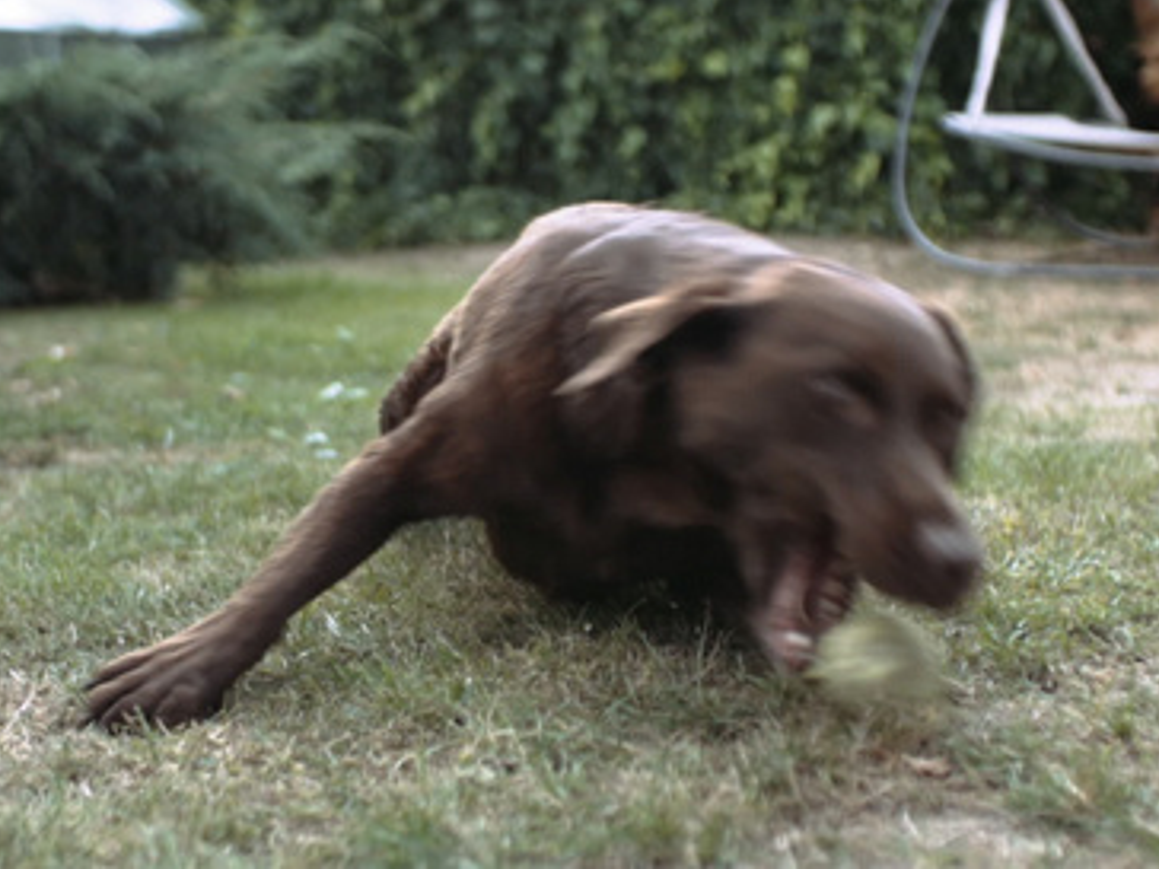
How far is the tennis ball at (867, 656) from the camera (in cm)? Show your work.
Edge pixels: (806, 673), (942, 674)
Real size ≈ 17.5 cm
Size in the image = √((942 - 806)² + (674 - 673)²) = 136 px
Focal length ≈ 1500 px
Depth = focal length · real size / size in the image = 1500 · 17.5 / 136 = 193.0 cm
